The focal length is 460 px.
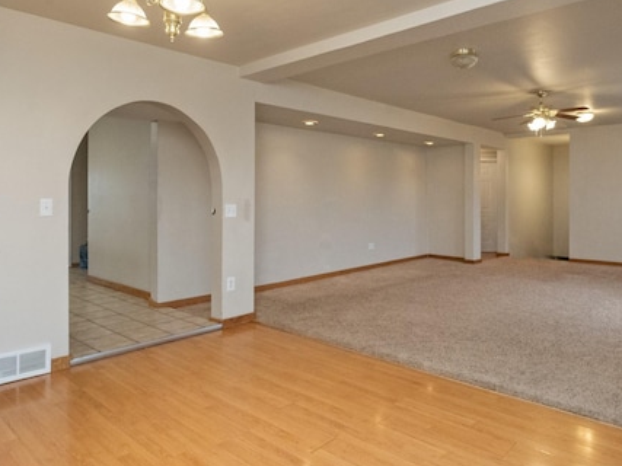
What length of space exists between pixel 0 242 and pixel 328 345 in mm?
2573

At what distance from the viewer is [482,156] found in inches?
361

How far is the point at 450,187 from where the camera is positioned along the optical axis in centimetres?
854

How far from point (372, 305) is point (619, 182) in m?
5.51

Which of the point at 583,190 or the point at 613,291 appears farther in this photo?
the point at 583,190

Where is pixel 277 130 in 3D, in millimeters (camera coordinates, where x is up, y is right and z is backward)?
(1411, -452, -6159)

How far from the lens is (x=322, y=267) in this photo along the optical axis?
6973 mm

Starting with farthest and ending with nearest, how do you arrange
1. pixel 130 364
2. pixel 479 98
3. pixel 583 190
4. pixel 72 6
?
pixel 583 190, pixel 479 98, pixel 130 364, pixel 72 6

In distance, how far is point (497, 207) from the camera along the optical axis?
9.18 meters

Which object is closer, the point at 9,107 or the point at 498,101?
the point at 9,107

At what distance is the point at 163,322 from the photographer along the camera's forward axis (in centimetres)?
457

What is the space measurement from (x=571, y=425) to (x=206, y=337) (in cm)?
291

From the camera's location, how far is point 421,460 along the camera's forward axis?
2.27 metres

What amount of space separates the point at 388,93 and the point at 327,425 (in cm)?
406

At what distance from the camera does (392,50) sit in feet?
12.4

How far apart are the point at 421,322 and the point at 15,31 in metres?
4.11

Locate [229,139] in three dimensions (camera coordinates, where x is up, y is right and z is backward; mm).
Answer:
(908, -779, -4345)

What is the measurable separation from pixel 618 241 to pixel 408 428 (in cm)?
719

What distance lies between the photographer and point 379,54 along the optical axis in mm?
3932

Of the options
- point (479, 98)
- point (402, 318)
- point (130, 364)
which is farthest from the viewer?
point (479, 98)

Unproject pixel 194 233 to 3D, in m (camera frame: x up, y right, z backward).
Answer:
(0.00, -1.38, -5.47)

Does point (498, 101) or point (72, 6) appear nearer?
point (72, 6)

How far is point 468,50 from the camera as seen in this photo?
147 inches
